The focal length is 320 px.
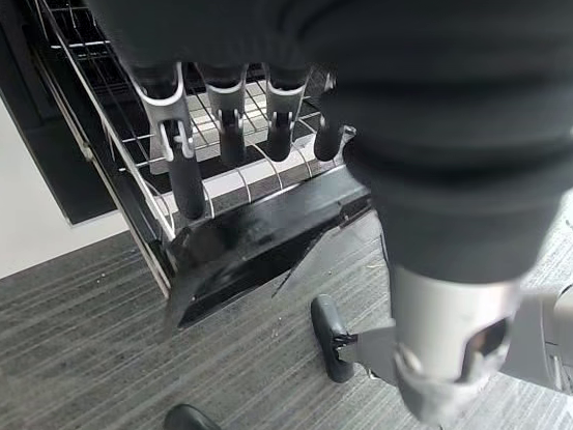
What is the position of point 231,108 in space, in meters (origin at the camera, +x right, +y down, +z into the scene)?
(-0.024, -0.045, 0.138)

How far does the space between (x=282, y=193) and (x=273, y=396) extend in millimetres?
626

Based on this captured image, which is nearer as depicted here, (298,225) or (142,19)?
(142,19)

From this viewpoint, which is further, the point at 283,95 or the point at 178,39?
the point at 283,95

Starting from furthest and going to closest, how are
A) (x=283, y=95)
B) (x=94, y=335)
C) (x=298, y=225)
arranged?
(x=94, y=335) → (x=298, y=225) → (x=283, y=95)

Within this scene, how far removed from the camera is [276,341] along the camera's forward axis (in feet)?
2.323

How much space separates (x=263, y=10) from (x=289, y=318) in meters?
0.737

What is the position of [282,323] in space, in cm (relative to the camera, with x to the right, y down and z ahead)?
(-1.1, 25.2, 73.2)

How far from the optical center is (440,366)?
9.7cm

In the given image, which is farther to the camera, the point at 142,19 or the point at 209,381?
the point at 209,381

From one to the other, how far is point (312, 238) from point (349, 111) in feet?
0.589

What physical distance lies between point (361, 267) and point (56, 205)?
70.1cm

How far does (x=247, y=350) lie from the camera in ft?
2.223

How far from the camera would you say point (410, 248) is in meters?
0.071

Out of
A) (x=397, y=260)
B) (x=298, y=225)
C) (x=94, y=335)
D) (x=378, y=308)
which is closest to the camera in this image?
(x=397, y=260)

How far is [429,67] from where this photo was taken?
0.168ft

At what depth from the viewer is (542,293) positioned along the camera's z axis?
324 millimetres

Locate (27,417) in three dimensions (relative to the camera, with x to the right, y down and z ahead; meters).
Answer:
(-0.431, 0.336, 0.505)

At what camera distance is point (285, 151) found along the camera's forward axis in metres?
0.175

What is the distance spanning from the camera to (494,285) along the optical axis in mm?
73

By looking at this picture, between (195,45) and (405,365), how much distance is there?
111mm

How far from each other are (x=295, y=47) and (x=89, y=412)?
2.280 feet

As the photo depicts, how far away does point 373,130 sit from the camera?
0.205 ft
